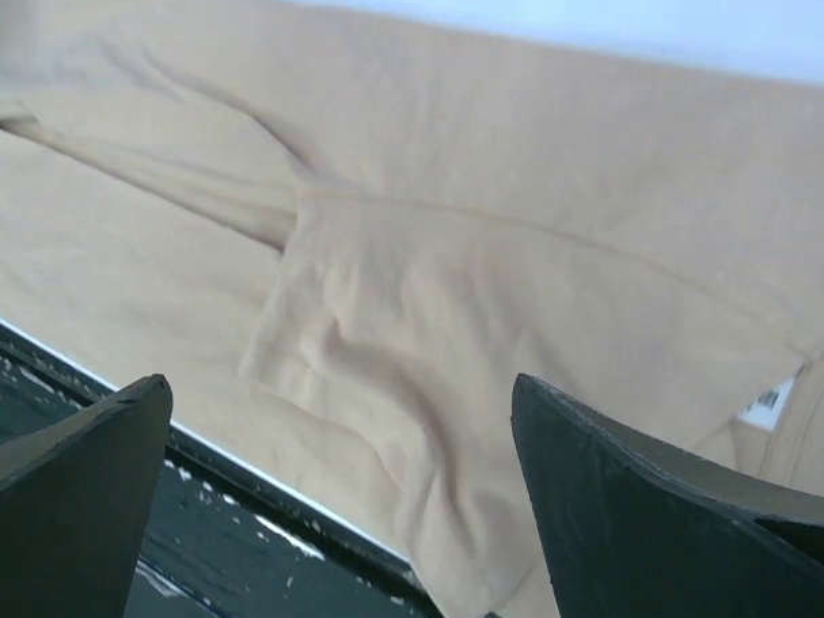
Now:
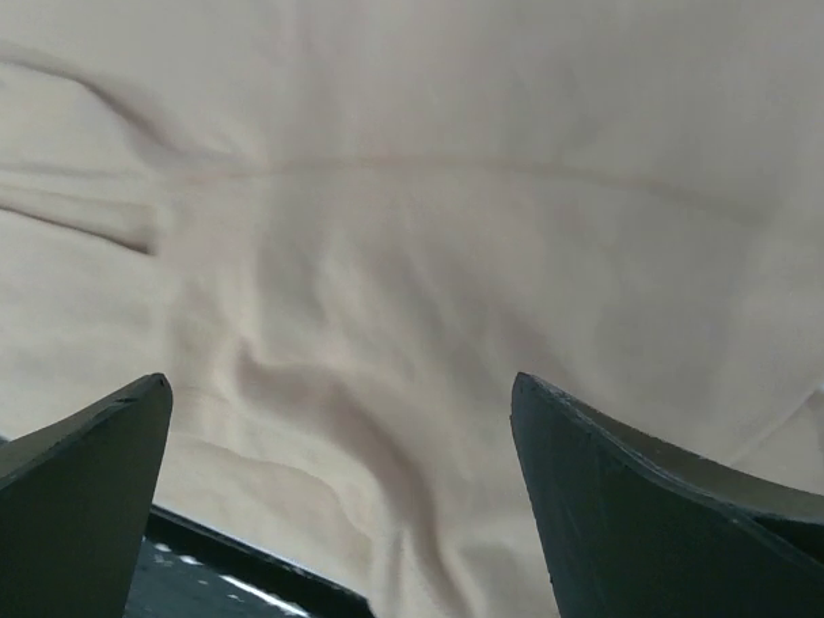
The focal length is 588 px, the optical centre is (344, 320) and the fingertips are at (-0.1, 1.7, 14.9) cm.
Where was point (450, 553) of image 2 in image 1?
[464, 498]
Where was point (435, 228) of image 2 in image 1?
[496, 264]
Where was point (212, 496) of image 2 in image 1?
[268, 443]
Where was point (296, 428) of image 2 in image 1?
[359, 394]
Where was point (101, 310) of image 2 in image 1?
[216, 280]
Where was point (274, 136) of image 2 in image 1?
[396, 179]
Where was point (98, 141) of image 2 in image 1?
[254, 158]
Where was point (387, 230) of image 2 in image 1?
[462, 258]
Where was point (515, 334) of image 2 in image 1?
[538, 346]
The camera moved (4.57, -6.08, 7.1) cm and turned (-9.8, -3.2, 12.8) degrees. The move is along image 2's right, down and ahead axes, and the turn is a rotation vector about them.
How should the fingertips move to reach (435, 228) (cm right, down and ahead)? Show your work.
In image 1: (496, 264)
Lens distortion: small
Without the rotation = (496, 264) rotated by (9.8, 3.2, -12.8) degrees = (509, 120)
Disparity in y = 120 - 228 = -108 px
Pixels from centre = 120 - 320 = -200 px
Depth = (focal length * move down - pixels from centre * move ahead) / disparity = (588 * (-6.08) - (-200) * 7.1) / (-108) = (-3575.04 - (-1420)) / (-108) = -2155.04 / (-108) = 20.0 cm
Right of the camera = (x - centre x) * depth / focal length = (435 - 344) * 20.0 / 588 = 3.1 cm
Down from the camera = (y - centre y) * depth / focal length = (228 - 320) * 20.0 / 588 = -3.1 cm
Offset = (right, down, depth) - fingertips = (3.1, -3.1, 20.0) - (-0.1, 1.7, 14.9) = (3.2, -4.8, 5.1) cm
Between the fingers? no
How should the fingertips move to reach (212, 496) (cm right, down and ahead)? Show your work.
In image 1: (268, 443)
Lens distortion: small
Without the rotation = (268, 443) rotated by (9.8, 3.2, -12.8) degrees = (320, 351)
Disparity in y = 351 - 496 = -145 px
Pixels from centre = 351 - 320 = 31 px
Depth = (focal length * move down - pixels from centre * move ahead) / disparity = (588 * (-6.08) - 31 * 7.1) / (-145) = (-3575.04 - 220.1) / (-145) = -3795.14 / (-145) = 26.2 cm
Right of the camera = (x - centre x) * depth / focal length = (212 - 344) * 26.2 / 588 = -5.9 cm
Down from the camera = (y - centre y) * depth / focal length = (496 - 320) * 26.2 / 588 = 7.8 cm
Offset = (right, down, depth) - fingertips = (-5.9, 7.8, 26.2) - (-0.1, 1.7, 14.9) = (-5.8, 6.1, 11.3) cm
Between the fingers? no
